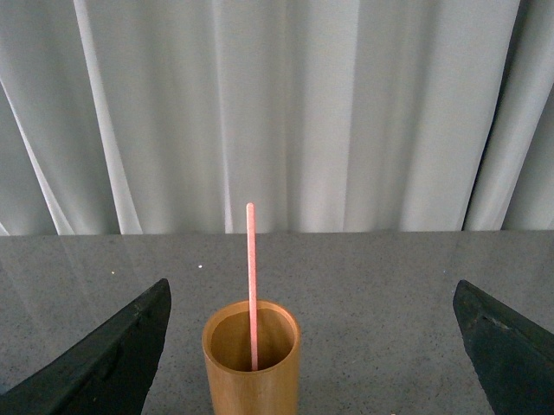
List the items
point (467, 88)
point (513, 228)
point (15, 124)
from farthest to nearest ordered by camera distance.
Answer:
1. point (513, 228)
2. point (15, 124)
3. point (467, 88)

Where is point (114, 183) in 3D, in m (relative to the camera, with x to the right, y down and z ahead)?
(-0.280, -0.049, 0.590)

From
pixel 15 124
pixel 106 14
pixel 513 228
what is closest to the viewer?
pixel 106 14

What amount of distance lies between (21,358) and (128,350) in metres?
0.473

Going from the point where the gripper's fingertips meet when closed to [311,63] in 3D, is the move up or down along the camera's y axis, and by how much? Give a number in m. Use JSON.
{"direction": "up", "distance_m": 0.246}

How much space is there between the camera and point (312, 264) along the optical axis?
572 mm

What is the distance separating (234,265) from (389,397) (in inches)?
11.86

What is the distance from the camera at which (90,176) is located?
0.615 m

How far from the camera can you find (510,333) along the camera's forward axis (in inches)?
3.06

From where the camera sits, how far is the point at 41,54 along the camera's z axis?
1.640 feet

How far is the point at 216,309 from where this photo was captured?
490mm

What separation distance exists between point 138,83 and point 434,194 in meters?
0.530

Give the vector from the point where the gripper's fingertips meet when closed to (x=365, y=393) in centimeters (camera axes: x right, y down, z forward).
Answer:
(9.0, 17.9, 27.7)

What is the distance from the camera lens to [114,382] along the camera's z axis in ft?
0.237

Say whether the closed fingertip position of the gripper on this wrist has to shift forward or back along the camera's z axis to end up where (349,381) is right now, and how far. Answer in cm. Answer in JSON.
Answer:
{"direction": "forward", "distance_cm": 29.0}

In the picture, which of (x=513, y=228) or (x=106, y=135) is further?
(x=513, y=228)

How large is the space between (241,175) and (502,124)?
0.440 meters

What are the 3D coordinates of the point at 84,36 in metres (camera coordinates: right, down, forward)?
(-0.257, -0.234, 0.454)

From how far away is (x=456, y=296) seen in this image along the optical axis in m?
0.100

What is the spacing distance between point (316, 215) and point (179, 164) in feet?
0.875

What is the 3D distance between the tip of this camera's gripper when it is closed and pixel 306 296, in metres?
0.422

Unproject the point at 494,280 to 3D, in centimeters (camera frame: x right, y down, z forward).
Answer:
(34.1, 10.8, 53.6)

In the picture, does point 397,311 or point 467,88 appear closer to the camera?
point 397,311

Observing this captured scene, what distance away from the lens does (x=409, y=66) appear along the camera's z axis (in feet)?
1.731

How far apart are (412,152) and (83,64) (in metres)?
0.556

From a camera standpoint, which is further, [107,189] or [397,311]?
[107,189]

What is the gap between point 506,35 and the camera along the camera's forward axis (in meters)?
0.481
